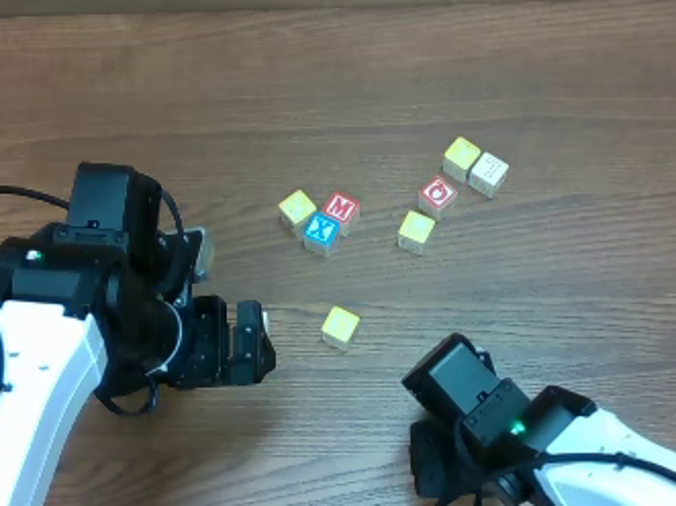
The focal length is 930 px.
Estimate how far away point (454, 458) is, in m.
0.765
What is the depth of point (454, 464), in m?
0.767
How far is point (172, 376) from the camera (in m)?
0.705
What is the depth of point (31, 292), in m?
0.528
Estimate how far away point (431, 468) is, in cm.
79.2
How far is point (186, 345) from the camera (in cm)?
69.7
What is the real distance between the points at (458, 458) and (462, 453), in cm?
1.1
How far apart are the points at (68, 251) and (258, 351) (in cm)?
20.0
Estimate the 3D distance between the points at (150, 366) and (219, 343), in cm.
5.5
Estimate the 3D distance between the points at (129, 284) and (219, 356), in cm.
14.0
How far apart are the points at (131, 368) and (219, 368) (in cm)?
6.4
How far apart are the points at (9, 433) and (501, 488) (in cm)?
32.1
